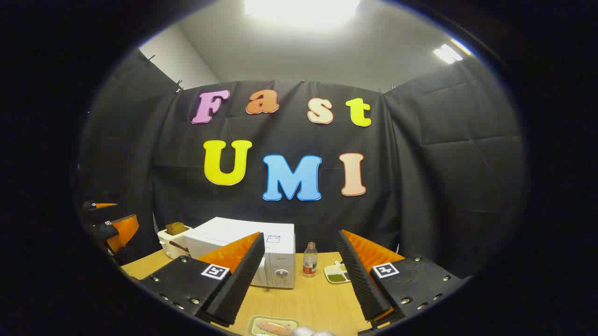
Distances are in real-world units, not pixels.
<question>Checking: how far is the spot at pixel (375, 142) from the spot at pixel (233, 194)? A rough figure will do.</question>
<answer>40 inches</answer>
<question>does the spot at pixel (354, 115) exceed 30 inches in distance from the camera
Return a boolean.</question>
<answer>true</answer>
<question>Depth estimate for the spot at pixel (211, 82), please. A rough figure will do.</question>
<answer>60 inches</answer>
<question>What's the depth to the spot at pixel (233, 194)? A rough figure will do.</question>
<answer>33 inches</answer>
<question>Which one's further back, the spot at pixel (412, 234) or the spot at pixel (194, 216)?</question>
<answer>the spot at pixel (194, 216)</answer>
